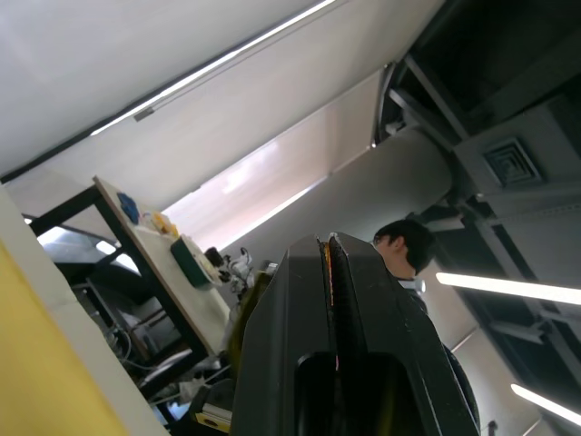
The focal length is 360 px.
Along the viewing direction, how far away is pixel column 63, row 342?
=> 20 inches.
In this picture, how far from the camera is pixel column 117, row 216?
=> 55 inches.
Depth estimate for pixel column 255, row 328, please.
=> 3 inches.
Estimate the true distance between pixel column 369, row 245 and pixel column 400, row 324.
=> 1 inch.
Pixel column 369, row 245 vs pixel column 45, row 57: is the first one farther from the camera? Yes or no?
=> No.
